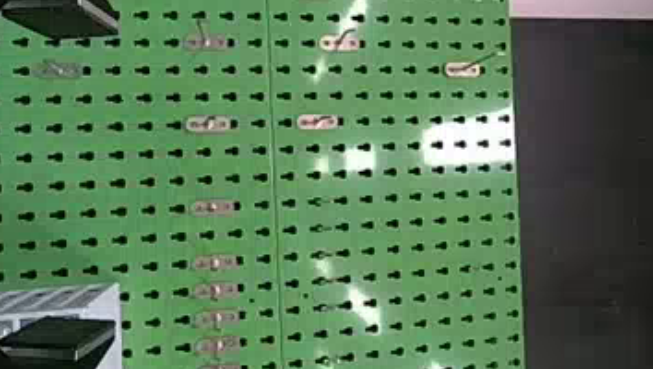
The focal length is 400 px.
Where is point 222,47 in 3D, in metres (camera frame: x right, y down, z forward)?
(-0.191, -0.251, 0.711)

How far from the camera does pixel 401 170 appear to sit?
0.78 meters

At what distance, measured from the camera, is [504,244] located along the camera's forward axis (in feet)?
2.72

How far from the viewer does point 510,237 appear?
0.83m

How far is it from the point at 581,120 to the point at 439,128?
15.44 inches

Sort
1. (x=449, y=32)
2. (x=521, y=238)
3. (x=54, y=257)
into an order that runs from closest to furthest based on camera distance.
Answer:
(x=54, y=257), (x=449, y=32), (x=521, y=238)

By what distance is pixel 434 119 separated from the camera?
81.1 cm

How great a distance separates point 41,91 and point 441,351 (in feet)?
2.89

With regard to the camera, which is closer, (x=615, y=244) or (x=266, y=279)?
(x=266, y=279)

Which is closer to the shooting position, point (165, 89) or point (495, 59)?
point (165, 89)

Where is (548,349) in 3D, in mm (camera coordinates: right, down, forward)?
(511, 381, 948)

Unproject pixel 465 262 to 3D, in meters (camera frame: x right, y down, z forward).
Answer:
(0.276, 0.156, 0.812)

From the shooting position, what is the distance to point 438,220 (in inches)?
32.09

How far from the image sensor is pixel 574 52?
93.9 centimetres

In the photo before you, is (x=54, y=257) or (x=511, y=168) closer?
(x=54, y=257)

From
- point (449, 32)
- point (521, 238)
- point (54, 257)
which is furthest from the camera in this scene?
point (521, 238)

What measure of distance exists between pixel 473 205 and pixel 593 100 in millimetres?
422

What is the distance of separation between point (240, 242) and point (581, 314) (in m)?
0.81

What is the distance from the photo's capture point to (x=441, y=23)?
0.80 meters

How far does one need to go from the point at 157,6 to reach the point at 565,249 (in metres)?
1.00

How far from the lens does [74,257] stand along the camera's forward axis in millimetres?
663

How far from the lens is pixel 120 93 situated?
67.4 cm

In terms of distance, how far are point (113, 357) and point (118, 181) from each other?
29.6cm
